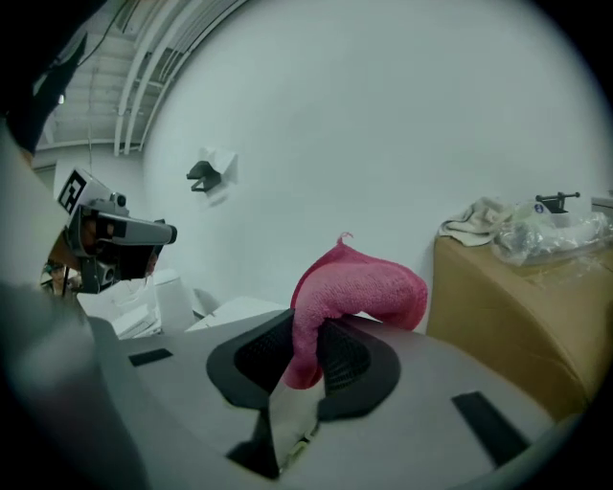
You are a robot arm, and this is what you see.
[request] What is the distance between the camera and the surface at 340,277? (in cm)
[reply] 9.6 cm
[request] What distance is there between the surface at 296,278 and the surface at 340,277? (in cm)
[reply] 43.3 cm
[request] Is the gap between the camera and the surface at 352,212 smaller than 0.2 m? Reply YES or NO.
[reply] NO
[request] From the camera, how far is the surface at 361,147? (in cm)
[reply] 33.2 cm
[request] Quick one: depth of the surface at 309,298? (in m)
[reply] 0.095 m
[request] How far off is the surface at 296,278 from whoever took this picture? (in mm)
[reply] 511 mm
